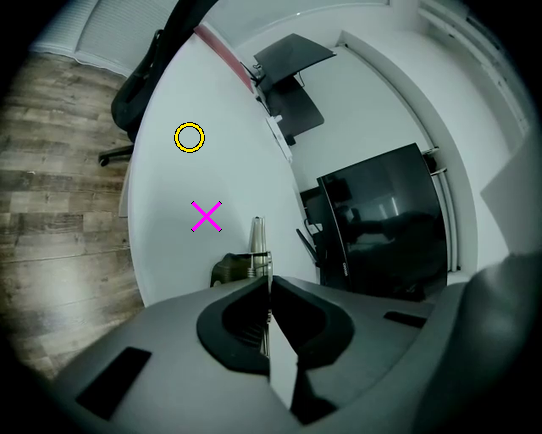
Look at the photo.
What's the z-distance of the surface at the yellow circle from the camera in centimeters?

Roughly 11.6 centimetres

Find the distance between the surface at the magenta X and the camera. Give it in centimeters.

Roughly 11.4 centimetres

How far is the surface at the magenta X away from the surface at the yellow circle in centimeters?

Roughly 9.2 centimetres

